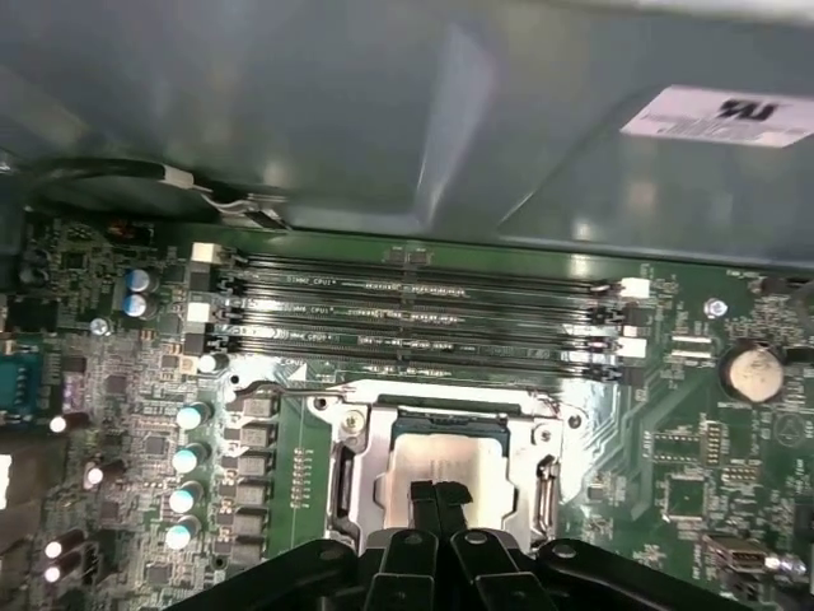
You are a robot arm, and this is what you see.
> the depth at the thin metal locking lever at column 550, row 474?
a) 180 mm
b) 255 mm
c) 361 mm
a
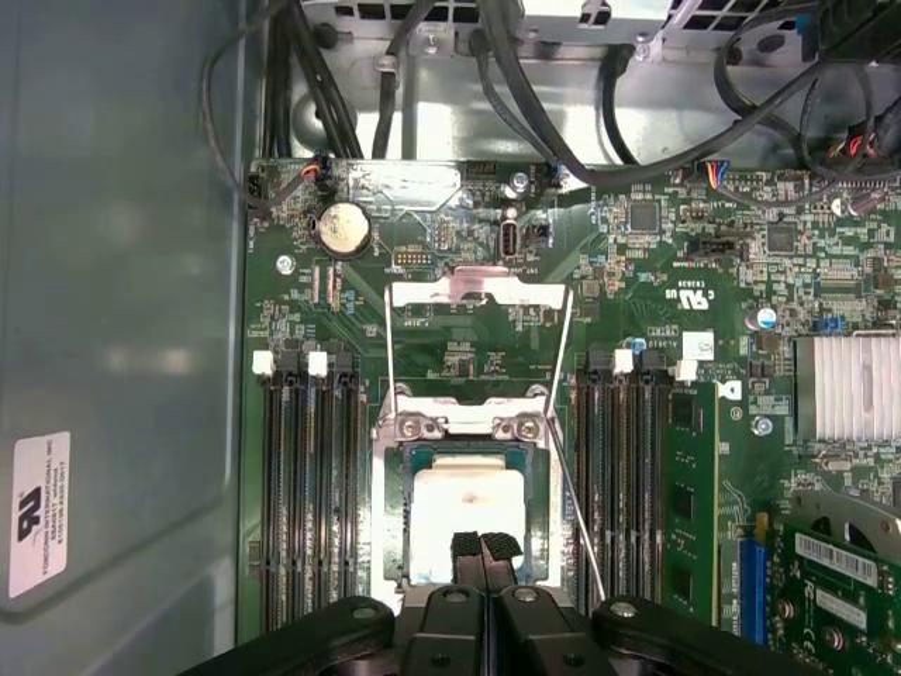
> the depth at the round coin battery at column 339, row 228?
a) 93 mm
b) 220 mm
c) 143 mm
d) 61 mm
b
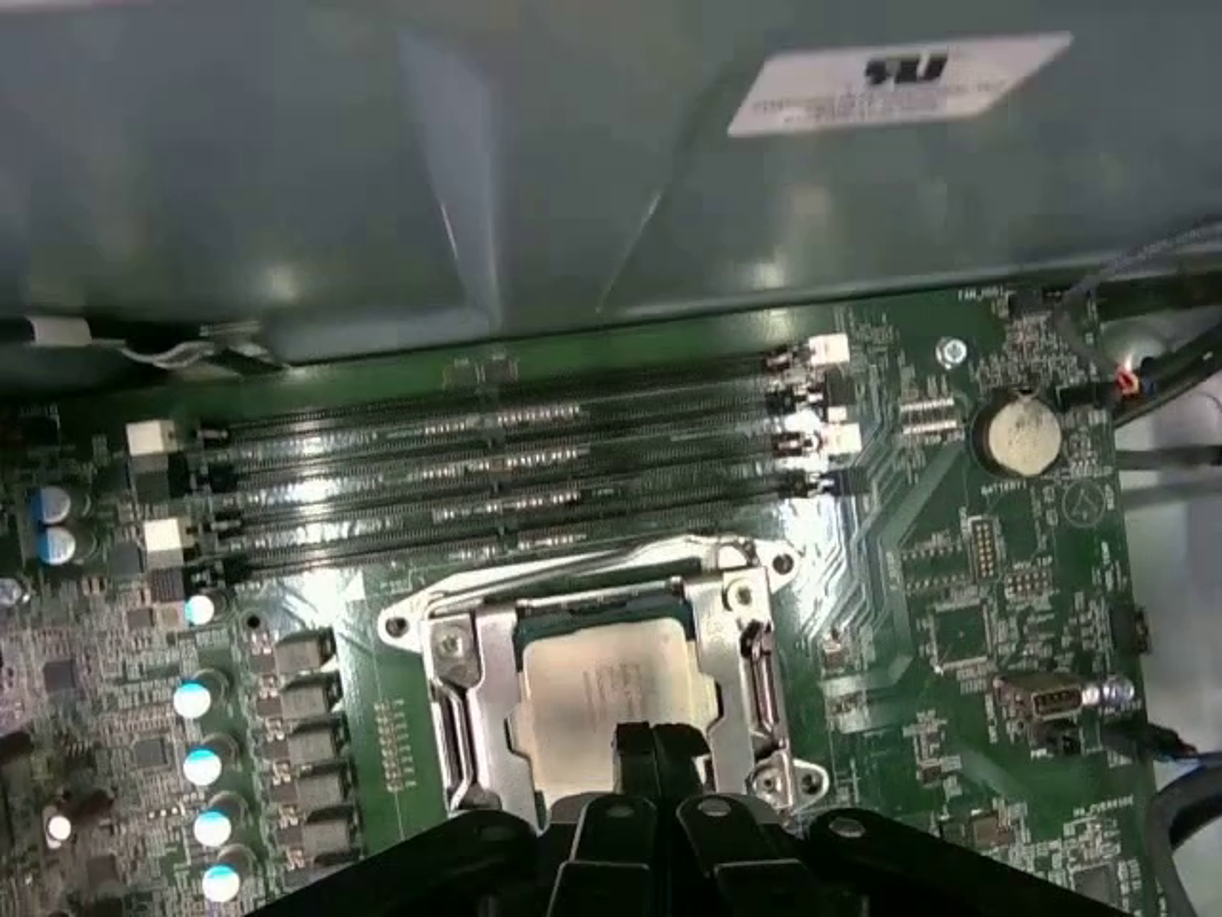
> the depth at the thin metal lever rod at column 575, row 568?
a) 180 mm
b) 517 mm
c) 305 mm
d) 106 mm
a
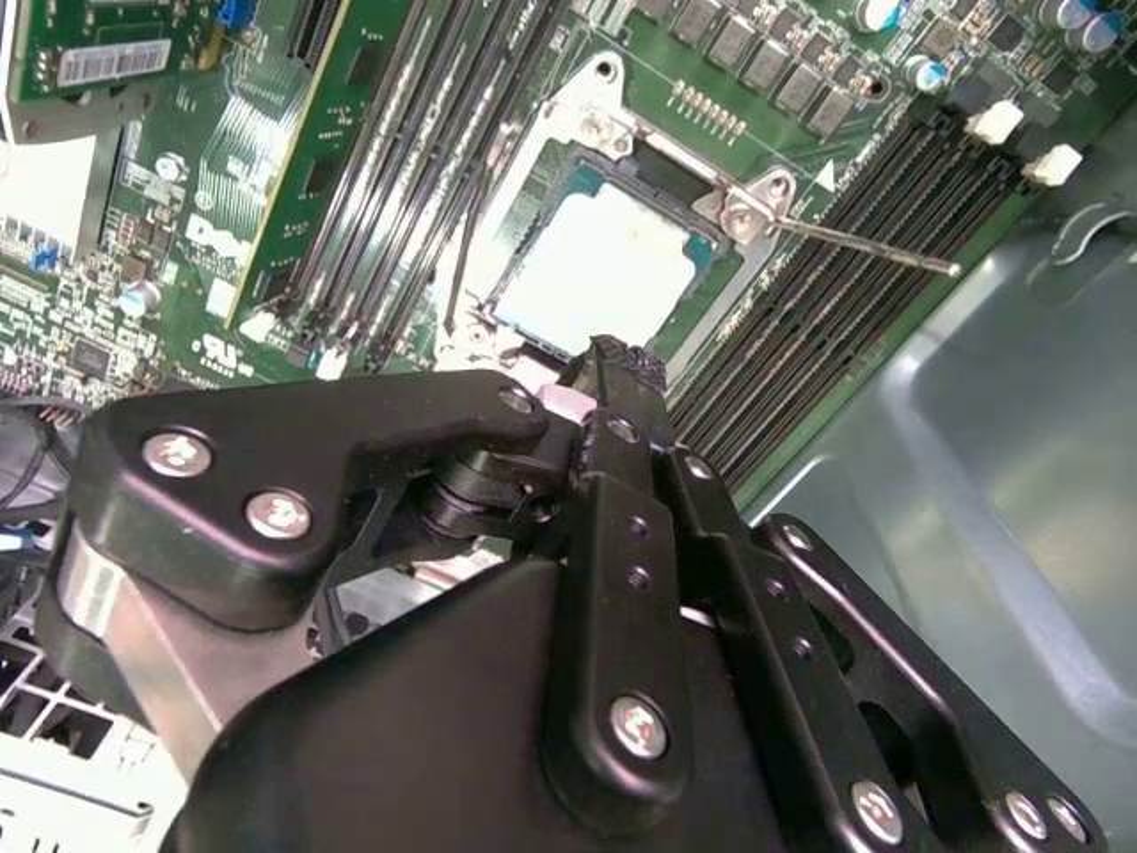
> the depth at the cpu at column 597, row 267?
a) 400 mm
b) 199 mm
b
